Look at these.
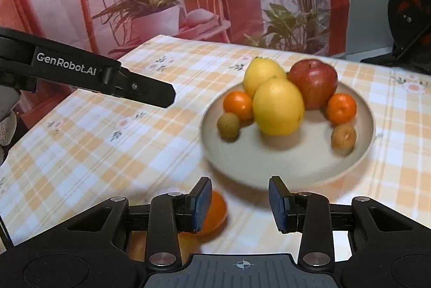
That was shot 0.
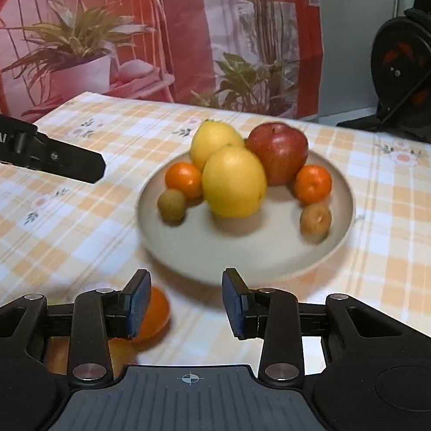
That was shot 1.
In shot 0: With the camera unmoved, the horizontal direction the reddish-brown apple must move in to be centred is left.
